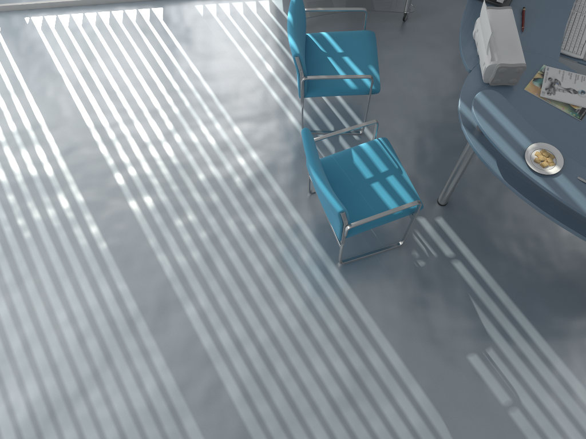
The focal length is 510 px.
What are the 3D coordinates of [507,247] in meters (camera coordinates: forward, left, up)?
(2.95, -1.25, -0.16)

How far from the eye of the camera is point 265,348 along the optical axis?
2.72 m

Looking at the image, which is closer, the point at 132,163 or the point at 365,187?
the point at 365,187

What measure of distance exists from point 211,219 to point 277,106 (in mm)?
927

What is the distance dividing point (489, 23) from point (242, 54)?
1.83m

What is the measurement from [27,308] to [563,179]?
279cm

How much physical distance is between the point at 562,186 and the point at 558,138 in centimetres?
38

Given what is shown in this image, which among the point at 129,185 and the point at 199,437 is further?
the point at 129,185

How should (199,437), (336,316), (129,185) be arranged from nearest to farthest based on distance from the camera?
(199,437) → (336,316) → (129,185)

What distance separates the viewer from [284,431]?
255 cm

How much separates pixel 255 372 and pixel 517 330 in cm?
142

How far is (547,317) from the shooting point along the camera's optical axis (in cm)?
277

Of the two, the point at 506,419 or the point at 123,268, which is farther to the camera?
the point at 123,268

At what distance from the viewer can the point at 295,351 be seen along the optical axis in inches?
107

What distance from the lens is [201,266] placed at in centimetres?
293

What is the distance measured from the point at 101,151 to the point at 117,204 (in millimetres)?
415

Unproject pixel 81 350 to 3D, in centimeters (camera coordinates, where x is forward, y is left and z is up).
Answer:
(274, 114, -71)

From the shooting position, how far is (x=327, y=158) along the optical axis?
9.07 ft

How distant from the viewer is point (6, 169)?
10.6 ft

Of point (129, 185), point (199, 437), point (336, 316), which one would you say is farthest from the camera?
point (129, 185)

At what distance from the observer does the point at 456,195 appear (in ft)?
10.2

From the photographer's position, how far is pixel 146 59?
360 cm

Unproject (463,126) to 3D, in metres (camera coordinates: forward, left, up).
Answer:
(2.40, -0.81, 0.44)
